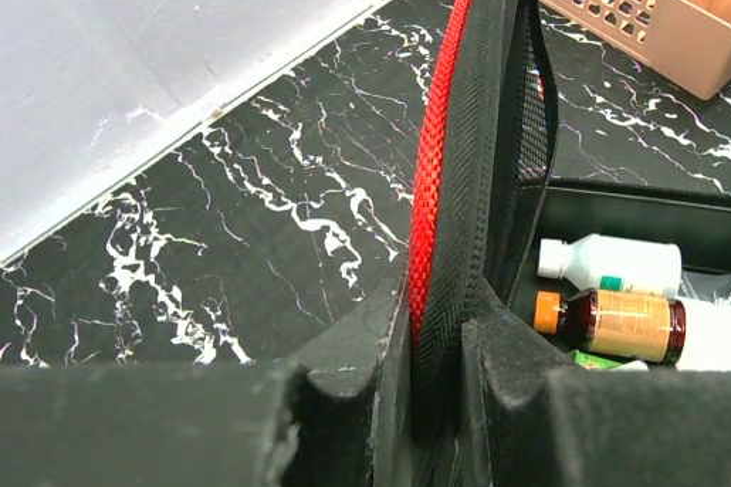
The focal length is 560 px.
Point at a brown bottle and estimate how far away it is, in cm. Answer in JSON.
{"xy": [611, 323], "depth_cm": 37.1}
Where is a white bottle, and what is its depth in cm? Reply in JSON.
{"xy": [611, 263], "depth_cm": 40.2}
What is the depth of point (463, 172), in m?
0.101
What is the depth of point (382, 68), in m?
0.583
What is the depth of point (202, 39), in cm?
53.8
